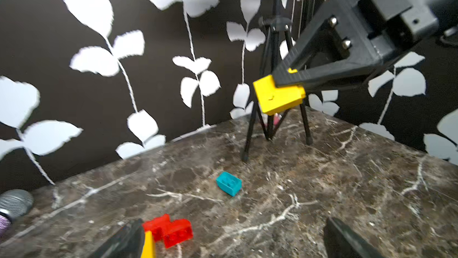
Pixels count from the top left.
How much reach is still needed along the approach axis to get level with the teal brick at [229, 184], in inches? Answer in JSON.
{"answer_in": 9.4}

